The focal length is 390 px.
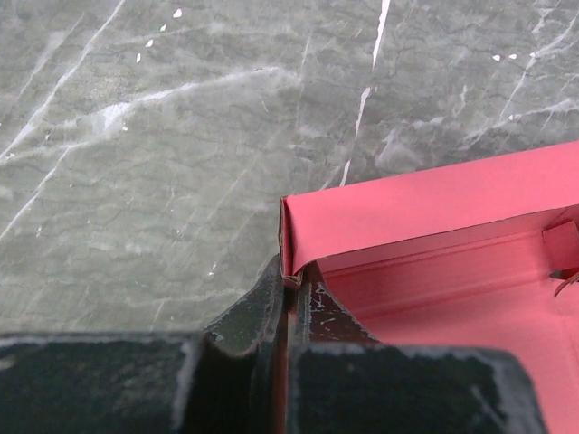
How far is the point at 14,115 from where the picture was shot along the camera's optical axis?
0.180 metres

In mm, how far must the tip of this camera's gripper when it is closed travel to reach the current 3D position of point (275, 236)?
40

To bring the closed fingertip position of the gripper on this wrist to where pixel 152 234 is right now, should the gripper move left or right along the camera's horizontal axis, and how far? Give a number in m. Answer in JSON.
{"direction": "left", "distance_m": 0.065}

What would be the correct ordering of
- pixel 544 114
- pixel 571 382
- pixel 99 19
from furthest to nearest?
1. pixel 544 114
2. pixel 99 19
3. pixel 571 382

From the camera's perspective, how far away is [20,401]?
0.106ft

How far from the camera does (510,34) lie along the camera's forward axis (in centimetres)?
21.7

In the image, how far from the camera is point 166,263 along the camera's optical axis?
180 mm

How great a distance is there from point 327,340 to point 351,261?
10.8 cm

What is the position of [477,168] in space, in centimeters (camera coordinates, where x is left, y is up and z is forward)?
(-5.7, 1.5, 11.6)

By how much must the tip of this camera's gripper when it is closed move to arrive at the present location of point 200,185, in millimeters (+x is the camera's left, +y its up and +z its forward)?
(45, 33, 36)

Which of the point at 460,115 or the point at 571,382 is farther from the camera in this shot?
the point at 460,115

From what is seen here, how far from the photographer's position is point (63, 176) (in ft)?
0.588

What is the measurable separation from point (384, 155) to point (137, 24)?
0.136 metres

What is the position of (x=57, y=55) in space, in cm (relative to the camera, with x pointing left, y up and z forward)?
(10.6, 7.4, 18.5)

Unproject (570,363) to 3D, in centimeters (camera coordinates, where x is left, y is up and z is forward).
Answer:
(-13.0, -6.8, 17.0)

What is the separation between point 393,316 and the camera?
0.177 meters

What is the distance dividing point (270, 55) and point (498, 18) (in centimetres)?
13.6

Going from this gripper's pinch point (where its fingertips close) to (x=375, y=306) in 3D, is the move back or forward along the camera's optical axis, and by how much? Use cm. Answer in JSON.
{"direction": "forward", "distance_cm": 2.8}

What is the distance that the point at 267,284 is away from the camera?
113 millimetres

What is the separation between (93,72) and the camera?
0.612 feet

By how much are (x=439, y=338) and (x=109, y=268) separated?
0.499ft

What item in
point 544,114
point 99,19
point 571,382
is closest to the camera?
point 571,382

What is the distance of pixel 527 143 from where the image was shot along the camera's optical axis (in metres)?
0.210

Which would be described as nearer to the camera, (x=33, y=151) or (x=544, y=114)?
(x=33, y=151)

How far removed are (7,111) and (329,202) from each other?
0.157m

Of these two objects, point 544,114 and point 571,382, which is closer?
point 571,382

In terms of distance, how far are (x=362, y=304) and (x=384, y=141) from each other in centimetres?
8.3
